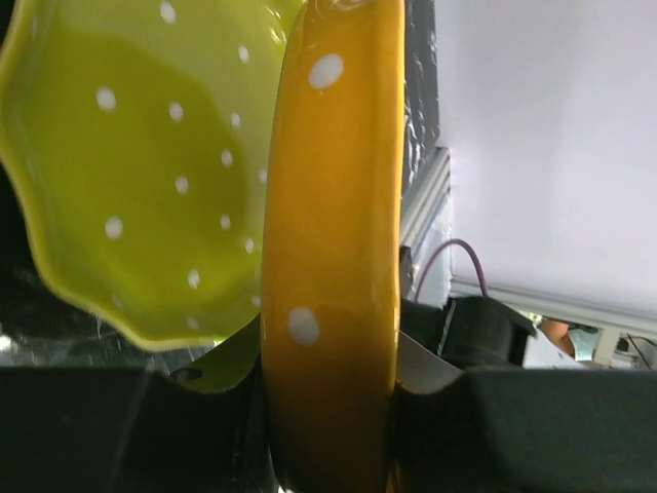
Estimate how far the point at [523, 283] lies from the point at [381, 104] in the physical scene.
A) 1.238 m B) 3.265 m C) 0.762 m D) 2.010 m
C) 0.762 m
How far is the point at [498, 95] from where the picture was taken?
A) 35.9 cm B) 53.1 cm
B) 53.1 cm
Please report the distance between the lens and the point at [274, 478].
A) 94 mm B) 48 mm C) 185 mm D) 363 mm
A) 94 mm
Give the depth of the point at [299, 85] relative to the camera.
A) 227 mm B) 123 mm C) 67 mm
C) 67 mm
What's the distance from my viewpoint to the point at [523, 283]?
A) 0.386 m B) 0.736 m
B) 0.736 m
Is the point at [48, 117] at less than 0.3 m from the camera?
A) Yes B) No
A) Yes
